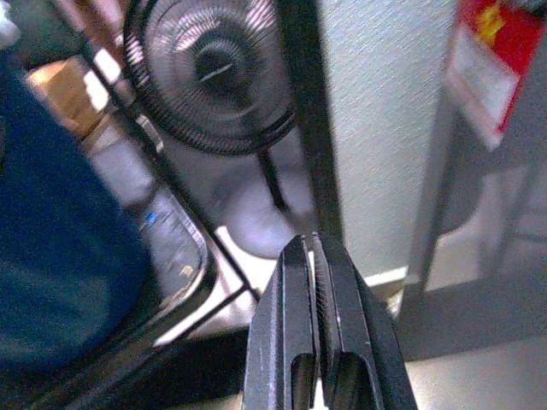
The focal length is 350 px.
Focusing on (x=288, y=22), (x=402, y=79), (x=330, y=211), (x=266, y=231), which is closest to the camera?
(x=288, y=22)

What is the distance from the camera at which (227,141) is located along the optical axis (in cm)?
69.6

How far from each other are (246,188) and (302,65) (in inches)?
24.80

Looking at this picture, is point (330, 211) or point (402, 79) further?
point (330, 211)

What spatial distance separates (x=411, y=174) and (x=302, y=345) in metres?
0.51

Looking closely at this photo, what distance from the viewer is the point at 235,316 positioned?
77.0cm

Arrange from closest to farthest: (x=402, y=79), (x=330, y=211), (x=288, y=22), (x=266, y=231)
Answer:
(x=288, y=22) → (x=402, y=79) → (x=330, y=211) → (x=266, y=231)

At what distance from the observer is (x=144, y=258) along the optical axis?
461 millimetres

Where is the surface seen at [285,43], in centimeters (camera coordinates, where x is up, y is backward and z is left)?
(16.6, -36.5, -1.3)

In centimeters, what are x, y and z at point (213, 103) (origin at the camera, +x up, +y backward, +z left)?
(17.6, -62.8, 11.0)

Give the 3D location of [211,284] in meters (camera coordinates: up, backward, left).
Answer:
(-0.117, -0.477, 0.086)

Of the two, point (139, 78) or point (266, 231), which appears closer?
point (139, 78)

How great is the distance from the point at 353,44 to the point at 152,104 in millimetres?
399

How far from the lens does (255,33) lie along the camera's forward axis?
21.56 inches

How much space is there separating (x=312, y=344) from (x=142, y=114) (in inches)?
26.56

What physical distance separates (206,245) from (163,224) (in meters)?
0.08

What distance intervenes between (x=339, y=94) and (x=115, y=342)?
404 mm

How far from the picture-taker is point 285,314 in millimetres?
74

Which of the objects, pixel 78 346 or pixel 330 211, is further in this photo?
pixel 330 211

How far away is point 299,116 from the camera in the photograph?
16.97 inches

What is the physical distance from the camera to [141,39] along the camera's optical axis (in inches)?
22.39

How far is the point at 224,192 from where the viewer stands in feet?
3.31

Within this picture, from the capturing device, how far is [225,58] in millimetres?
573
